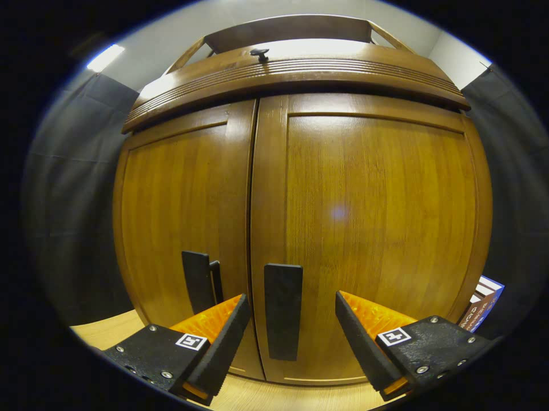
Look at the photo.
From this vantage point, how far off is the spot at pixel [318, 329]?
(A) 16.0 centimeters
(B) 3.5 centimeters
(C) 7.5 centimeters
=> A
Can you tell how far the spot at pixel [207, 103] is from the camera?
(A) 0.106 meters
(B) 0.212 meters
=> B
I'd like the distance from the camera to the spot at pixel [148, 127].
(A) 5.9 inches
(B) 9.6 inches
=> B
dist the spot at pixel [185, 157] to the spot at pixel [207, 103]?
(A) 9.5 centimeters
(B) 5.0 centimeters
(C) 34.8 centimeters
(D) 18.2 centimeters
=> A
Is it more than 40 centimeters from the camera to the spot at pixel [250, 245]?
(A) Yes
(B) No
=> B
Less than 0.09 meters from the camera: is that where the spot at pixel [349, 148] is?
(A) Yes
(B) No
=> B
